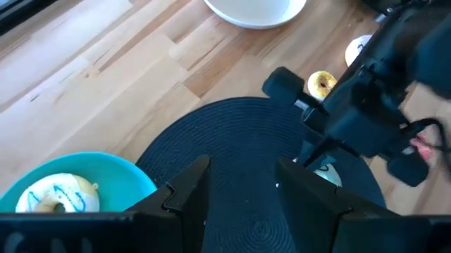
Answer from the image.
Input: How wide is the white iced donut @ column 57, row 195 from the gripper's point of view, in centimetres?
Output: 3.7
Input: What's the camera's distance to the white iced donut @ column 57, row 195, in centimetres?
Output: 25.7
